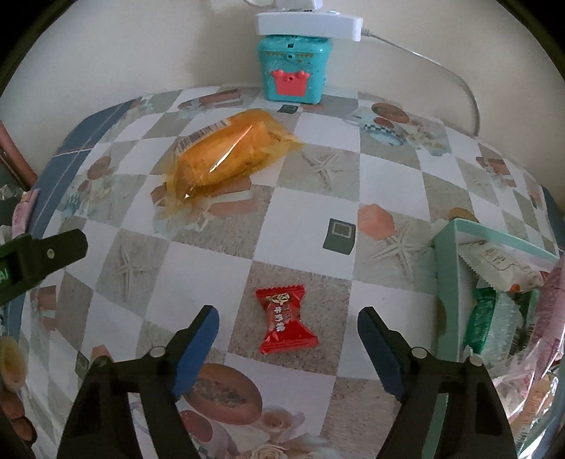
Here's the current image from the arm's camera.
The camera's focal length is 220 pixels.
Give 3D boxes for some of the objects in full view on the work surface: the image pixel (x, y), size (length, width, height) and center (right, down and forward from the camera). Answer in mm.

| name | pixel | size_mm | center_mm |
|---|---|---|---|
| red wrapped candy | [285, 332] | [37, 29, 19] | [1, 49, 113] |

